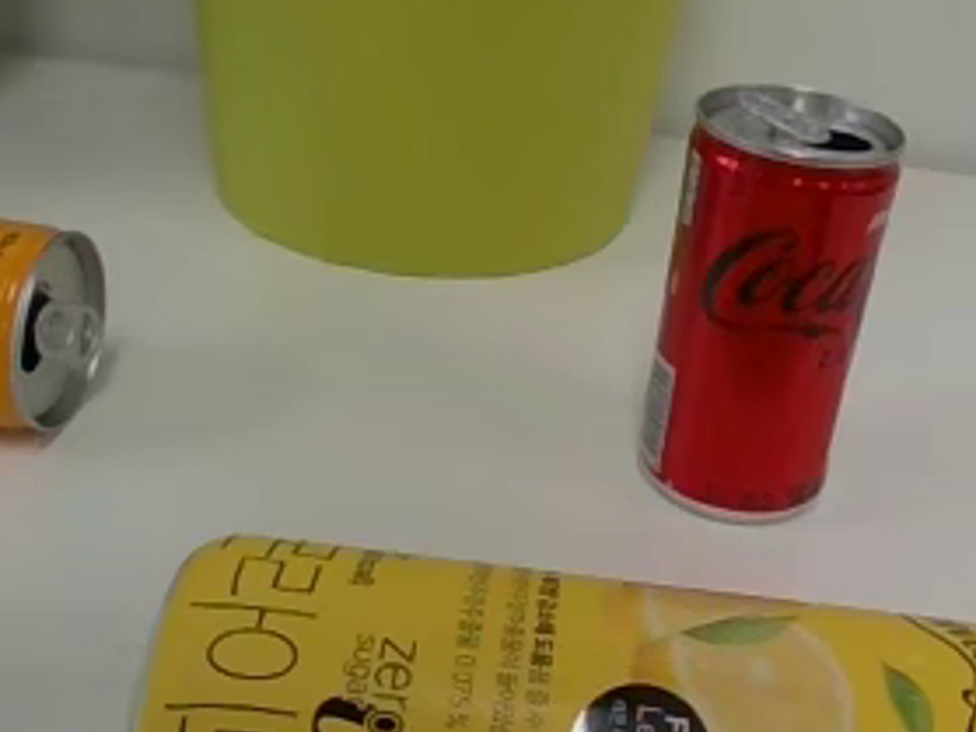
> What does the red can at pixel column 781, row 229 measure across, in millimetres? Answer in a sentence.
My estimate is 49 millimetres.
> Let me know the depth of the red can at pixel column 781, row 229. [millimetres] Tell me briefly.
About 320 millimetres from the camera.
